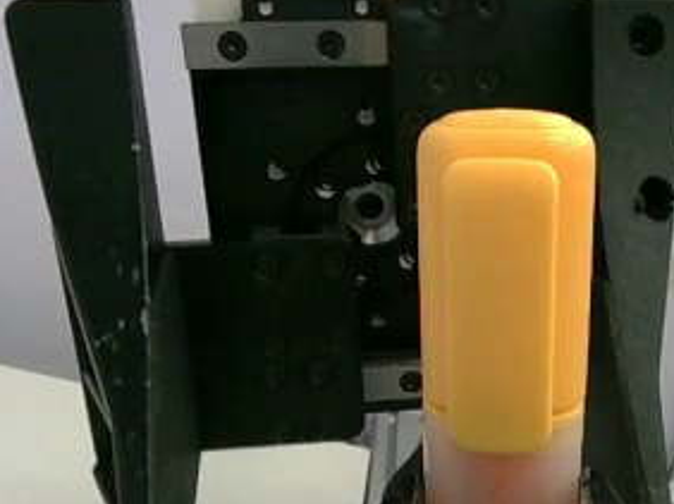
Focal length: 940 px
[request] Find the real distance, not the image one, between the point at x=225, y=130 and the point at x=15, y=199.
[A] 63.3 centimetres
[B] 29.9 centimetres
[reply] A
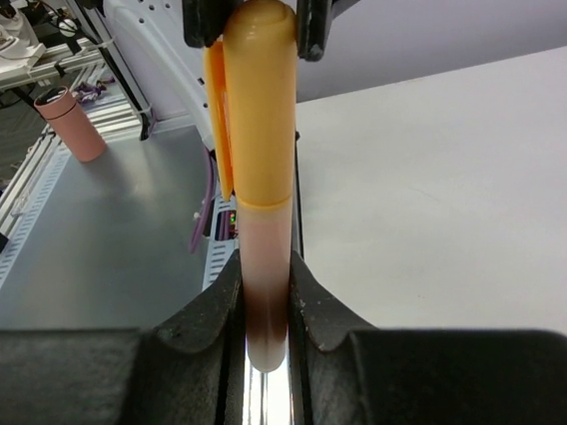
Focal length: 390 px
[request] Find the real distance, not the image one, between the point at x=492, y=300 and the point at x=58, y=269.
[A] 23.6 centimetres
[B] 58.3 centimetres
[C] 37.1 centimetres
[reply] B
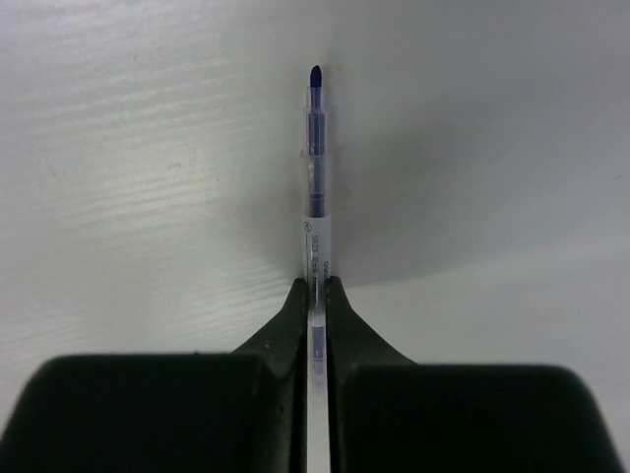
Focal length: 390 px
[request] Find the real distance, not the image one, between the point at x=287, y=238 and the point at x=160, y=172.
[A] 4.8 centimetres
[B] 8.1 centimetres
[reply] A
